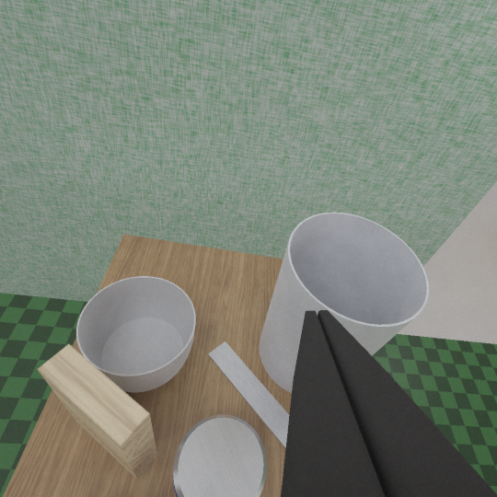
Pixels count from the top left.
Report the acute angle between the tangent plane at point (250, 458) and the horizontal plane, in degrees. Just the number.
0
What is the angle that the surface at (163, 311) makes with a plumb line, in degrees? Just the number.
16
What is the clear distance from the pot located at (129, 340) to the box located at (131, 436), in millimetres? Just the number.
9
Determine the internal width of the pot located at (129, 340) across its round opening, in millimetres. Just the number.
109
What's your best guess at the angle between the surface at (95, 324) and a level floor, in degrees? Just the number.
83
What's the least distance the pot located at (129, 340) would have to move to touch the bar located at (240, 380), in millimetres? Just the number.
27
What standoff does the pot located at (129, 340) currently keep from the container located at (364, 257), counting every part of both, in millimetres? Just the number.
78
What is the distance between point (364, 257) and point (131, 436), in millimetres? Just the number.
276
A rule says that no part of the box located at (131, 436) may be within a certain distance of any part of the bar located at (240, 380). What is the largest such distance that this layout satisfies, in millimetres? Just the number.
100
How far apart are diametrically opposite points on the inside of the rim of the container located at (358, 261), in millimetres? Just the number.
128
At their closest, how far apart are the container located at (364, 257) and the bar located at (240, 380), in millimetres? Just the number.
14
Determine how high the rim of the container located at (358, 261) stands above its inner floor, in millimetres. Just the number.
178
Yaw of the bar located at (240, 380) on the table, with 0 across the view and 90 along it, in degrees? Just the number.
48
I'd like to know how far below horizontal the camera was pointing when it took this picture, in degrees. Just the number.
47
